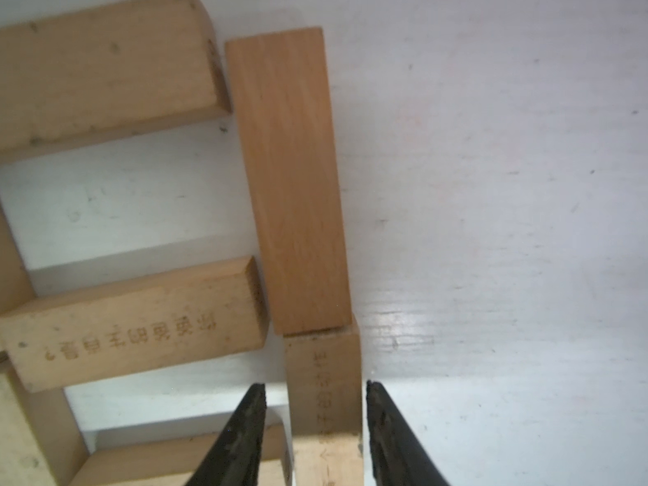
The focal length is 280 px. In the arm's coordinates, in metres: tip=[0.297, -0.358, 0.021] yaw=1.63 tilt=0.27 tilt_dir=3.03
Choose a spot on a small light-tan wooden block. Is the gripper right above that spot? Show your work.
Small light-tan wooden block: pixel (16, 434)
Going straight down, the gripper lands at: (320, 397)
Error right in the picture: about -0.098 m
Error up in the picture: about -0.006 m
Picture right, in the arm's axes = (cos(yaw), sin(yaw)) = (cos(1.63), sin(1.63)) = (-0.059, 0.998)
Picture up, in the arm's axes = (-sin(yaw), cos(yaw)) = (-0.998, -0.059)
Move = error right * picture right + error up * picture up = -0.098 * (-0.059, 0.998) + (-0.006) * (-0.998, -0.059) = (0.012, -0.097) m
New position = tip + move = (0.297, -0.358) + (0.012, -0.097) = (0.309, -0.455) m
Distance to move = sqrt(0.012^2 + (-0.097)^2) = 0.098 m
Lined up (within 0.02 m)? 0.098 >= 0.02, so no
